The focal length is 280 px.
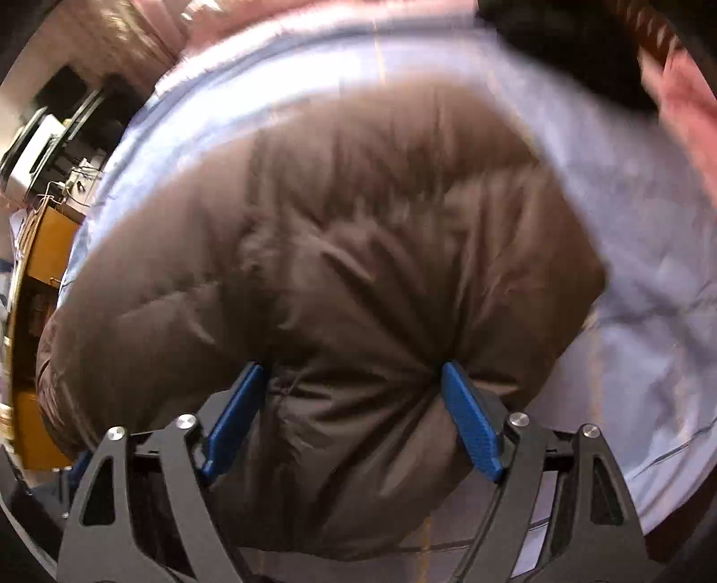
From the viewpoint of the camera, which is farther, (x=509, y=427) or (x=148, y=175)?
(x=148, y=175)

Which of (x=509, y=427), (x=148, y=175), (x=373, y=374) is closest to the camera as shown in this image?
(x=509, y=427)

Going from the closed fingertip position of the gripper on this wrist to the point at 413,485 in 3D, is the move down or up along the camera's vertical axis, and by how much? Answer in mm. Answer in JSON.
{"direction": "down", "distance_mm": 36}

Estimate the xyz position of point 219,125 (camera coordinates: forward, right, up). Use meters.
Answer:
(0.330, -0.209, 0.264)

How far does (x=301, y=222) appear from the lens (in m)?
0.110

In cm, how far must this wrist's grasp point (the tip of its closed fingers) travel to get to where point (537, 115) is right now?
34.6

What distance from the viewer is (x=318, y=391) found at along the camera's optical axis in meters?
0.100

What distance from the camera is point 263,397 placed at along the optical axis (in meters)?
0.102

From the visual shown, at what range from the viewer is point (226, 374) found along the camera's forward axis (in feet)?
0.345

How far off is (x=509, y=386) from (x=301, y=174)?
12.7 centimetres

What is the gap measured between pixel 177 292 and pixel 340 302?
76mm

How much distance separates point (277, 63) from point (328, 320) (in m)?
0.536

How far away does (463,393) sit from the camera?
8.5 centimetres

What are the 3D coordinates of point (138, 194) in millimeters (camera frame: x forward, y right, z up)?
(334, -362, 168)

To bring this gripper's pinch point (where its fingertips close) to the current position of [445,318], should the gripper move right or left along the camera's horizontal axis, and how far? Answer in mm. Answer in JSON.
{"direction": "right", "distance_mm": 35}

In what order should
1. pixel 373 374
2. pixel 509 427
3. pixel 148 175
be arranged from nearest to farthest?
1. pixel 509 427
2. pixel 373 374
3. pixel 148 175

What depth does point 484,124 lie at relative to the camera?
11.0 centimetres

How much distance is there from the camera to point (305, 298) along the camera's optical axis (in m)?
0.103

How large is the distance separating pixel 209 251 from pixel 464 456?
0.136m

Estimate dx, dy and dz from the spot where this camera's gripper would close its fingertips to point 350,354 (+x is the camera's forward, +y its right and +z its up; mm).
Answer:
(-29, -2, 14)

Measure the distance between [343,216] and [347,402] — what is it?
7.3 centimetres

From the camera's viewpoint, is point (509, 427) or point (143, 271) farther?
point (143, 271)

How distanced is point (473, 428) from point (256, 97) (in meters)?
0.478

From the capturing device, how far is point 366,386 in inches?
3.90

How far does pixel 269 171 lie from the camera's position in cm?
11.7

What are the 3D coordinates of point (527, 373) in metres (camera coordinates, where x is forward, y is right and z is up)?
(0.094, 0.073, -0.033)
